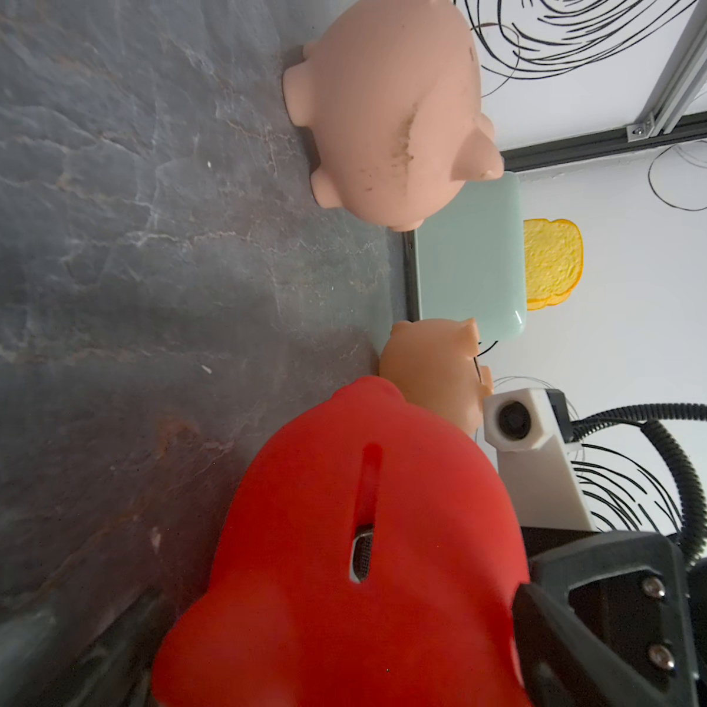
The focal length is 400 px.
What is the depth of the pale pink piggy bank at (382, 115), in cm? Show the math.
Actual size ~ 9.1 cm
Endpoints: (313, 132), (480, 92)
Size in the image = sqrt((480 - 313)**2 + (132 - 92)**2) = 172 px
Depth = focal length * actual size / size in the image = 400 * 9.1 / 172 = 21.2 cm
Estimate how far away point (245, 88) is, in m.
0.18
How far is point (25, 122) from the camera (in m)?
0.09
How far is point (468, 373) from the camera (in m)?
0.34
